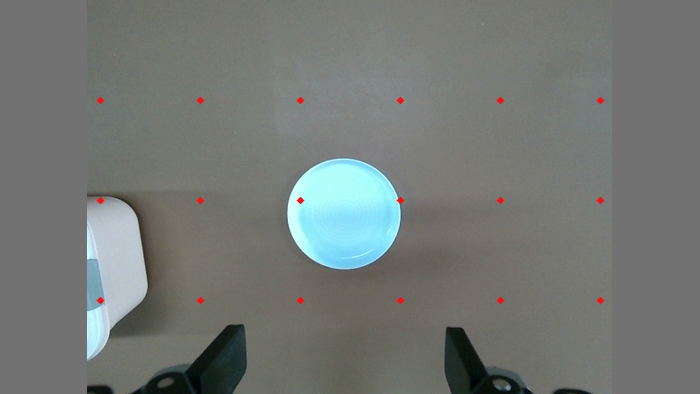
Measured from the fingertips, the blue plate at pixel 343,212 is 41.4 centimeters away.
